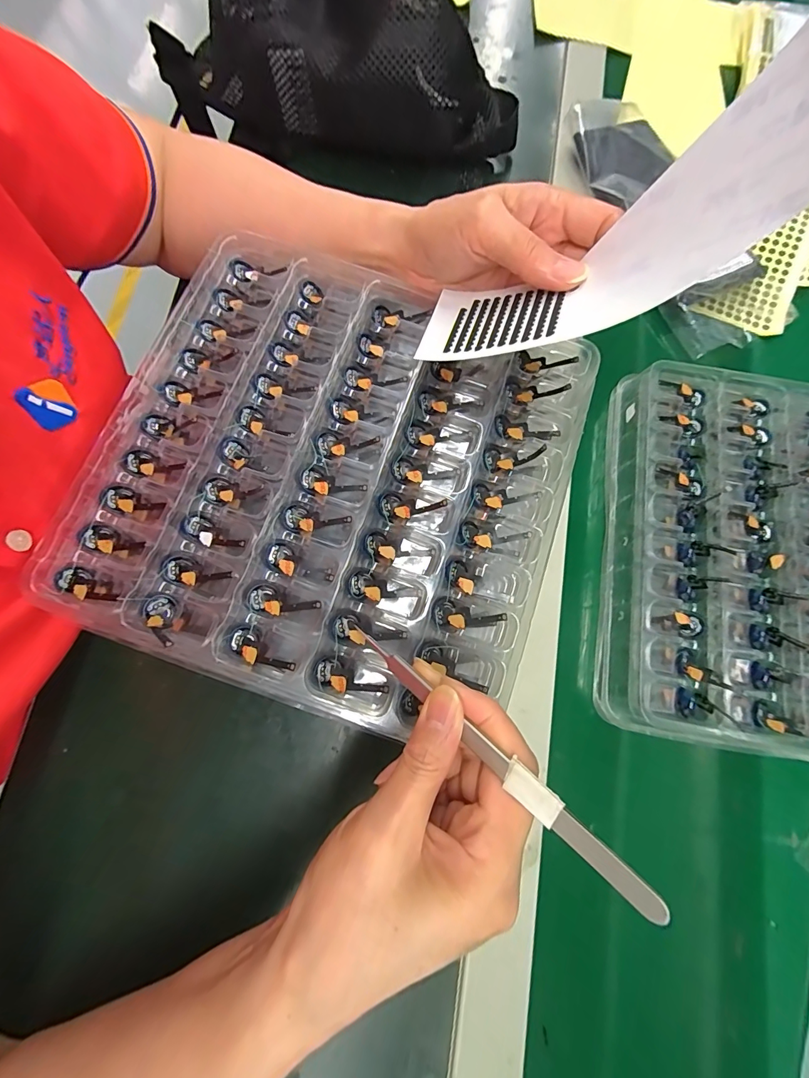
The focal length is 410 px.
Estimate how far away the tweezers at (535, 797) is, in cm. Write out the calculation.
Edges: (362, 636), (669, 924)
True size across the view ≈ 17.1 cm
Size in the image = √((669 − 362)² + (924 − 636)²) = 421 px
Depth = focal length × true size / size in the image = 410 × 17.1 / 421 = 16.7 cm
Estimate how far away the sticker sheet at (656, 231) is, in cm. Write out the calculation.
Edges: (414, 357), (808, 61)
True size across the view ≈ 23.3 cm
Size in the image = √((808 − 414)² + (357 − 61)²) = 493 px
Depth = focal length × true size / size in the image = 410 × 23.3 / 493 = 19.4 cm
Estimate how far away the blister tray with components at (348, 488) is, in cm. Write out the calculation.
Edges: (103, 430), (543, 574)
True size across the view ≈ 27.1 cm
Size in the image = √((543 − 103)² + (574 − 430)²) = 463 px
Depth = focal length × true size / size in the image = 410 × 27.1 / 463 = 24.0 cm
